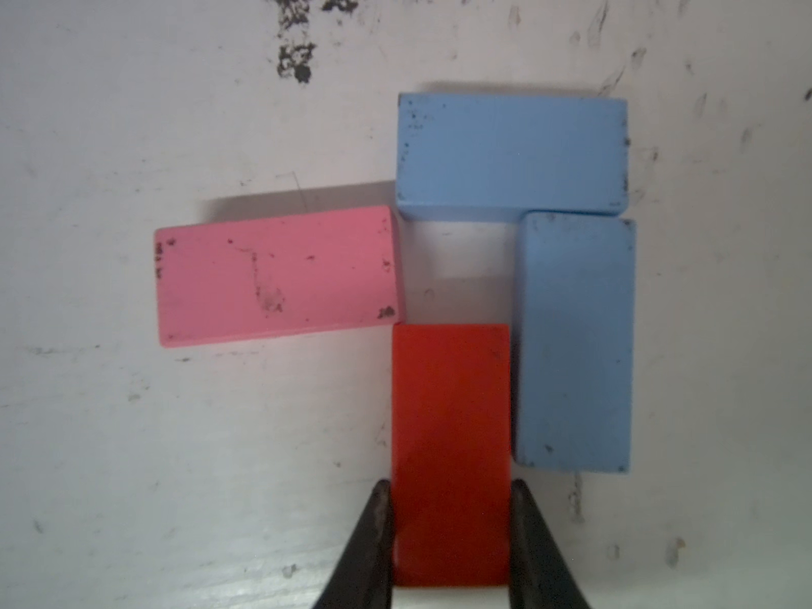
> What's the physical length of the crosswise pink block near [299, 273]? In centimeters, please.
About 6.0 cm
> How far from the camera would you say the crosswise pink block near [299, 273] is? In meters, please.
About 0.087 m
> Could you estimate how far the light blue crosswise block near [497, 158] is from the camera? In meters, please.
About 0.090 m
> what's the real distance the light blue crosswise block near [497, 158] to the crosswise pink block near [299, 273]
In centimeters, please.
About 5.8 cm
